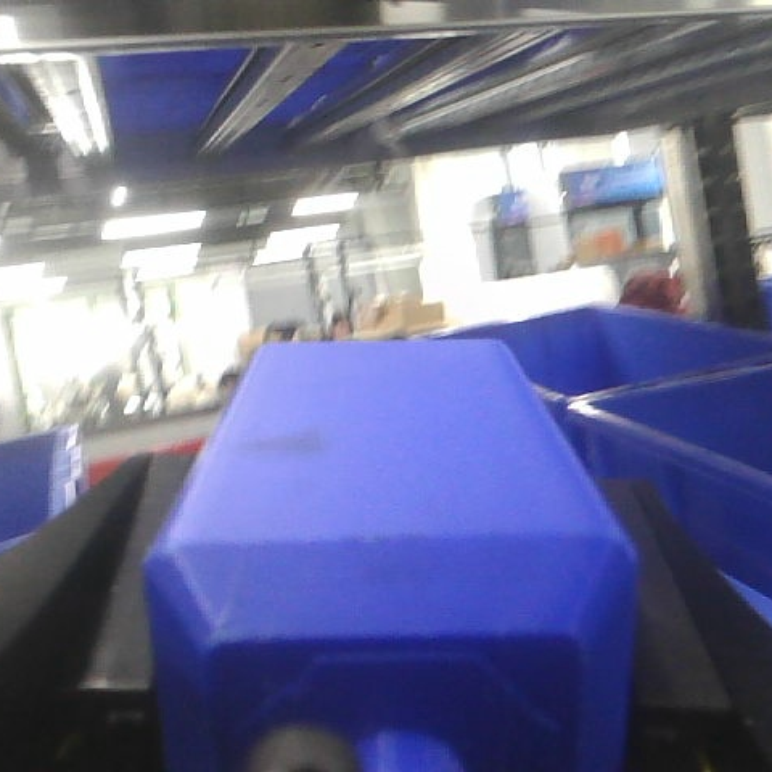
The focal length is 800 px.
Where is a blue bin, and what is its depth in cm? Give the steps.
Position in the image: (391, 563)
Opposite edges: (148, 556), (632, 556)
Span in pixels = 632 - 148 = 484 px
Real span: about 4.4 cm
Depth = focal length * real span / span in pixels = 800 * 4.4 / 484 = 7.3 cm
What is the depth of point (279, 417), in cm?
9.9
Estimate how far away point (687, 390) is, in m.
0.823
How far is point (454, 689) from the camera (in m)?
0.067
